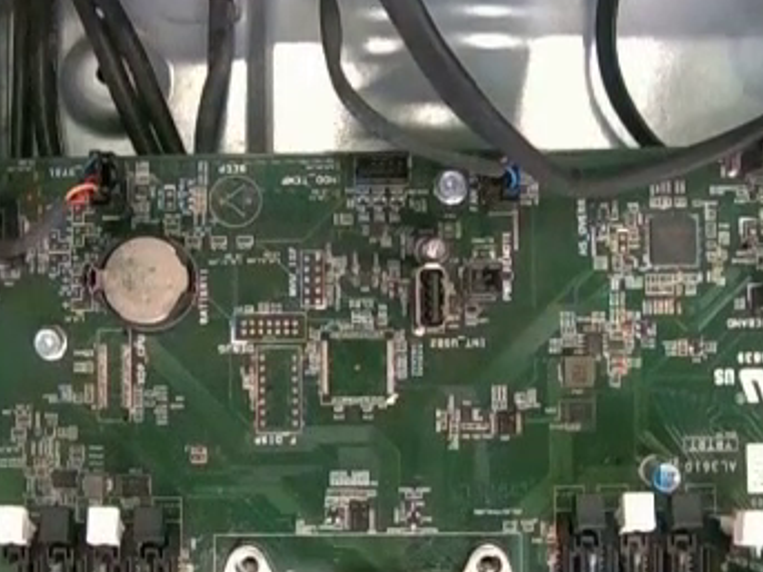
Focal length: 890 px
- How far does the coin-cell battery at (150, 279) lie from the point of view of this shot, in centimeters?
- 20.2 cm
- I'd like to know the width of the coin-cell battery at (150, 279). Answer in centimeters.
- 2.2 cm
